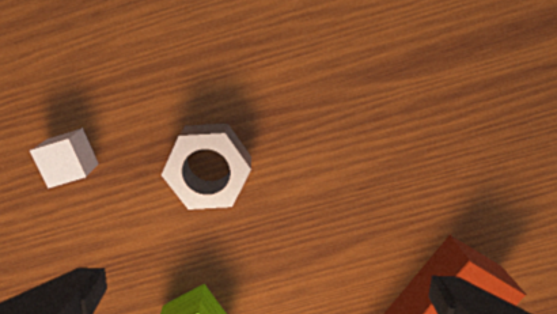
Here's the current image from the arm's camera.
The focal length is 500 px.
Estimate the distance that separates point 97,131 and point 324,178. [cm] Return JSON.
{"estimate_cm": 12.2}
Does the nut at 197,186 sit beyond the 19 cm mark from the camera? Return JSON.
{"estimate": true}
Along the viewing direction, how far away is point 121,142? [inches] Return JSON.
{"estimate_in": 10.3}
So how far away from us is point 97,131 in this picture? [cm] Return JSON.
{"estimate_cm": 25.8}
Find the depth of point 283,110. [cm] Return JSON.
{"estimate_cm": 25.8}
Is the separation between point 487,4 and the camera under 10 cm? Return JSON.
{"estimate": false}
